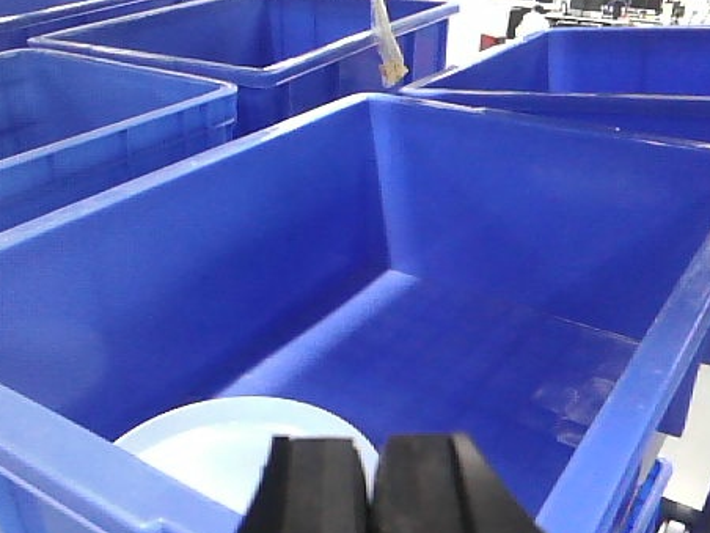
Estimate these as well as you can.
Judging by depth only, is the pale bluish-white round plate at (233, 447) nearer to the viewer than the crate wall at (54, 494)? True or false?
false
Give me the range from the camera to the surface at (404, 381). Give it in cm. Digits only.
59.6
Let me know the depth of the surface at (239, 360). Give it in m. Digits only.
0.612
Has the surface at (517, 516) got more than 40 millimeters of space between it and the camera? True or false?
true
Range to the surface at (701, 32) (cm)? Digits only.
91.3
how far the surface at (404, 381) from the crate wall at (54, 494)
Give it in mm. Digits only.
347
